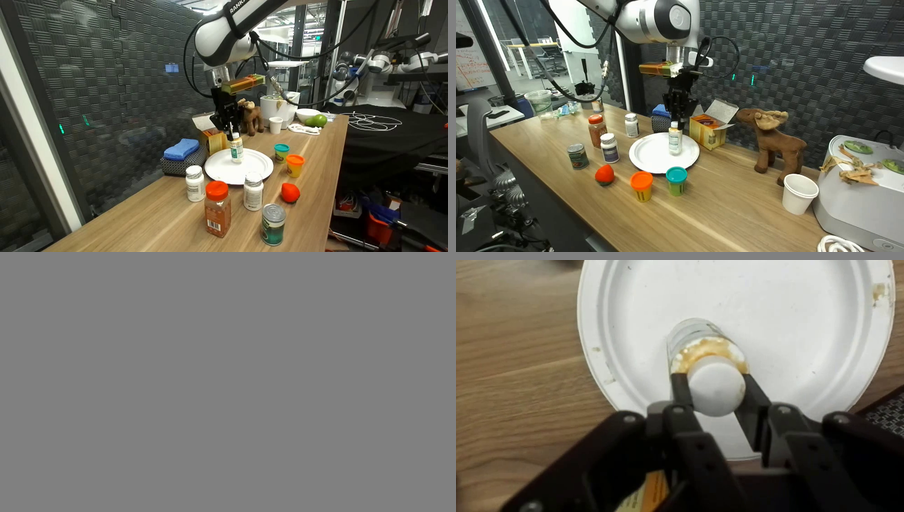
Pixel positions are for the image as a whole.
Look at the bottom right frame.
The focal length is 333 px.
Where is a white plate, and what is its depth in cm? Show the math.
Position in the image: (750, 276)
Opposite edges: (578, 302), (894, 302)
Size in pixels = 894 - 578 = 316 px
True size ≈ 21.6 cm
Distance from the camera = focal length · true size / size in pixels = 333 · 21.6 / 316 = 22.8 cm
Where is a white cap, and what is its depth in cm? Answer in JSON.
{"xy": [717, 389], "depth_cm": 15.0}
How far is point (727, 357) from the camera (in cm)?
16.3
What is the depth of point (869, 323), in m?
0.225
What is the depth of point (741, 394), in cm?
15.1
